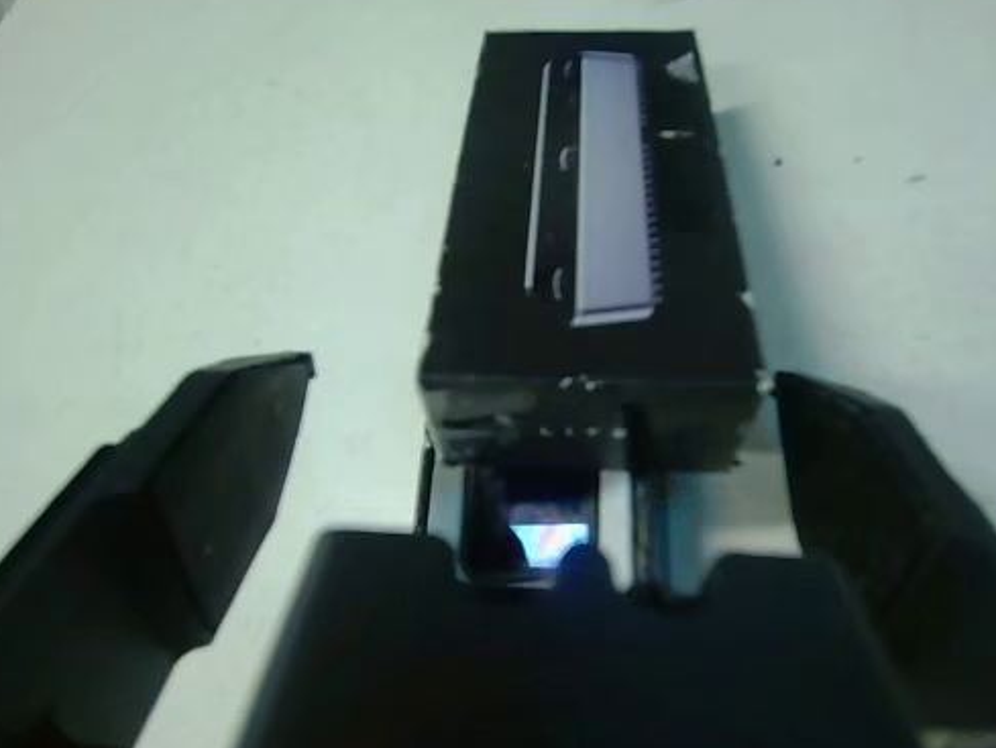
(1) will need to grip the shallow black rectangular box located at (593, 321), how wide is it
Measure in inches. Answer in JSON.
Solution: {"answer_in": 2.2}
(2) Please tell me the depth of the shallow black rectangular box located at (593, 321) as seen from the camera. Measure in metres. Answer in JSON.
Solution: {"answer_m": 0.103}
